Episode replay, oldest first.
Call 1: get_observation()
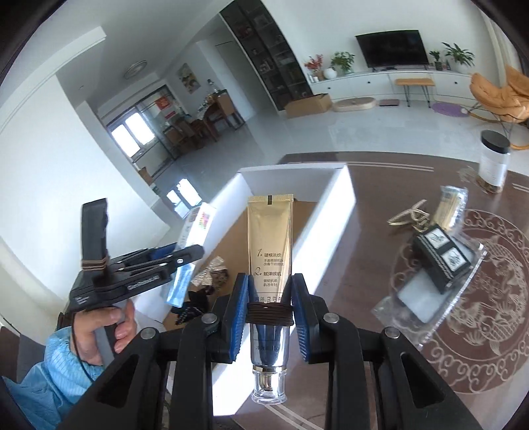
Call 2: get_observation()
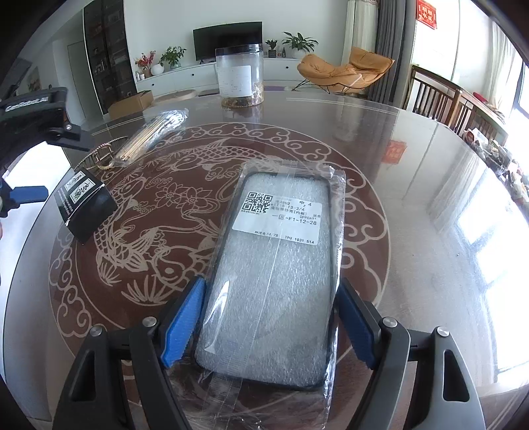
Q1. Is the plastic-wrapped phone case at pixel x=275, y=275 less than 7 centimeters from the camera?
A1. no

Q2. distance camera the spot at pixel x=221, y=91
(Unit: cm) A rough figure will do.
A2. 31

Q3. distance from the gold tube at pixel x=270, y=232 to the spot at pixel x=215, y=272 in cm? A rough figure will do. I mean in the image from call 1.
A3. 34

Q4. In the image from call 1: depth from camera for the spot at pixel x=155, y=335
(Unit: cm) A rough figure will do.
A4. 7

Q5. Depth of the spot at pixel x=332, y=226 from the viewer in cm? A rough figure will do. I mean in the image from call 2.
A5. 13

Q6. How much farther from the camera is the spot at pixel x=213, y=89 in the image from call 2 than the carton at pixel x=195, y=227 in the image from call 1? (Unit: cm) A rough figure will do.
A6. 181

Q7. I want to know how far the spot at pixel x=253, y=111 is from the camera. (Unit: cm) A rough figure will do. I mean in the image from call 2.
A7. 31

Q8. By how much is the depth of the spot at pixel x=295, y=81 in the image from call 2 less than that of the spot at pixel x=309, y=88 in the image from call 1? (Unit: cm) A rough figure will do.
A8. 46

